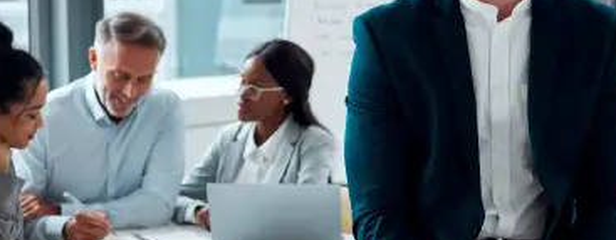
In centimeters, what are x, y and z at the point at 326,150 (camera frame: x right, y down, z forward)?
(5, 8, 292)

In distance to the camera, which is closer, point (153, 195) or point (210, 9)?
point (153, 195)

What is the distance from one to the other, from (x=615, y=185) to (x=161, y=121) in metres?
1.50

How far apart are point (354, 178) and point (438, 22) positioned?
0.99 ft

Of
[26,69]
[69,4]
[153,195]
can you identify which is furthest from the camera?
[69,4]

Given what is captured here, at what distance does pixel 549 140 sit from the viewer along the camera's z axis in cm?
174

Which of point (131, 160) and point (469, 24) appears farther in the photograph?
point (131, 160)

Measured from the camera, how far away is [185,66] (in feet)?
16.0

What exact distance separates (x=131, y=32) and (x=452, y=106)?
1.38 metres

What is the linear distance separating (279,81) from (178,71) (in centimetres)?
199

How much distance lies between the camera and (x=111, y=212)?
8.88 ft

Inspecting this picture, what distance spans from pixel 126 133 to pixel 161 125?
4.2 inches

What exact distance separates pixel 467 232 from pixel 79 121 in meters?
1.48

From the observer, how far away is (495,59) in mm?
1752

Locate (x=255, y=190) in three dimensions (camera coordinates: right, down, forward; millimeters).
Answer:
(-110, 148, 2254)

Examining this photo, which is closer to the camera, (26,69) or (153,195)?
(26,69)

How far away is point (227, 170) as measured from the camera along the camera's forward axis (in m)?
3.06

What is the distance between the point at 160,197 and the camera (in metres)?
2.80

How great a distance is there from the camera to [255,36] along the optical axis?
16.5ft

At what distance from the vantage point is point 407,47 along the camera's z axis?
1.74m

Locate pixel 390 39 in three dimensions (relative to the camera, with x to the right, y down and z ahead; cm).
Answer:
(13, -13, 175)

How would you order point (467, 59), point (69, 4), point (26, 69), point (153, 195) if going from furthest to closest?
point (69, 4), point (153, 195), point (26, 69), point (467, 59)

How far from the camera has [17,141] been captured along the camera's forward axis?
90.9 inches
